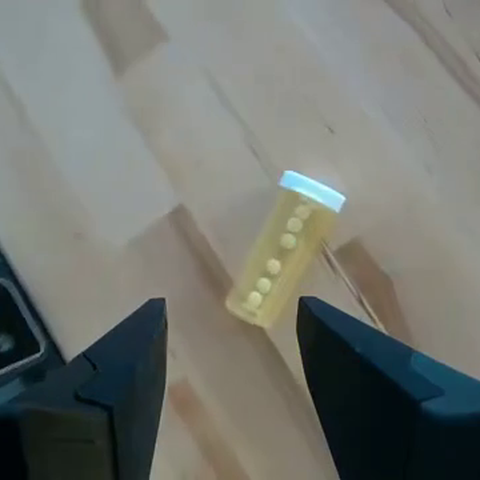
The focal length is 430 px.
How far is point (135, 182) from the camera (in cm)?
20.7
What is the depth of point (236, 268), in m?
0.196
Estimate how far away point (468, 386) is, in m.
0.063
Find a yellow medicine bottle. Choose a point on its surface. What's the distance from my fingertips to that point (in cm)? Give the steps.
Where the fingertips would meet: at (239, 313), depth ~ 10.9 cm
Yellow medicine bottle: at (287, 254), depth ~ 19.1 cm
Ahead = object depth - fingertip depth = 19.1 - 10.9 = 8.2 cm
Right of the fingertips ~ 2.9 cm
Down from the fingertips ~ -1.2 cm
Total distance = sqrt(ahead**2 + right**2 + down**2) = sqrt(8.2**2 + 2.9**2 + (-1.2)**2) = 8.8 cm
